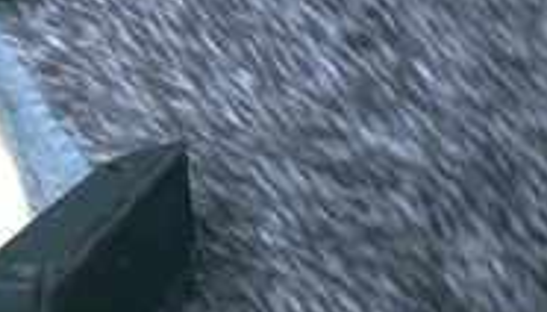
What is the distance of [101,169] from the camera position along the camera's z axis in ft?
0.282

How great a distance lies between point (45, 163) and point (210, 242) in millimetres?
32

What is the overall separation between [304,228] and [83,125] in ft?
0.133

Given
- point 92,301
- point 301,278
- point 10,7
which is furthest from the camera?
point 10,7

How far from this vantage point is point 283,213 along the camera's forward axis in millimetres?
95

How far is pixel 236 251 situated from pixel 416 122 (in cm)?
3.2

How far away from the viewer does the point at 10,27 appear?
0.401ft

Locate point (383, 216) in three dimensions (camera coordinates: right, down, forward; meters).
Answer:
(0.016, 0.009, 0.091)

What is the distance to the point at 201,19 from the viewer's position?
0.110 m

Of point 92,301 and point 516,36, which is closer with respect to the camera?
point 92,301

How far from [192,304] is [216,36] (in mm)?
43

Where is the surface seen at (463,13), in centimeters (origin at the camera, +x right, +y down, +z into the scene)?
(3.0, -2.3, 9.7)

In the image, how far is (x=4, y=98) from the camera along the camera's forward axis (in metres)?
0.120

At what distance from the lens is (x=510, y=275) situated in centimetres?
8.4

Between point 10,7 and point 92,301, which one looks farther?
point 10,7

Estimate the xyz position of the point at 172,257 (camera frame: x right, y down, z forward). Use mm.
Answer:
(-12, 13, 87)

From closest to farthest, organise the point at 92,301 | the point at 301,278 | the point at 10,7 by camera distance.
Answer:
the point at 92,301 < the point at 301,278 < the point at 10,7

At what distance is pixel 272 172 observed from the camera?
98 millimetres

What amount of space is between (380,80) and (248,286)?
0.036m

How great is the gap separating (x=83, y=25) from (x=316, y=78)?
0.142ft

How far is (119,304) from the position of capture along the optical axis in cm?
7.4

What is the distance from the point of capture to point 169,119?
105mm
